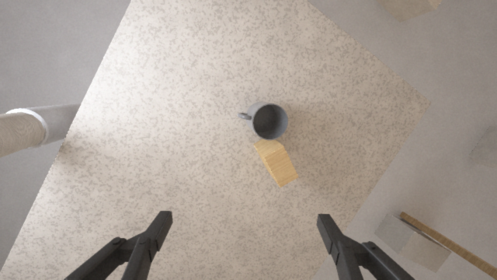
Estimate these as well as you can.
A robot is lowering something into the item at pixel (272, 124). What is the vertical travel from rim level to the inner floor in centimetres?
8.6

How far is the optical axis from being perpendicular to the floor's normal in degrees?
74

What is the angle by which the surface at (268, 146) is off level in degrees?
90

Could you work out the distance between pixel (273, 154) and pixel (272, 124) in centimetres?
12.6

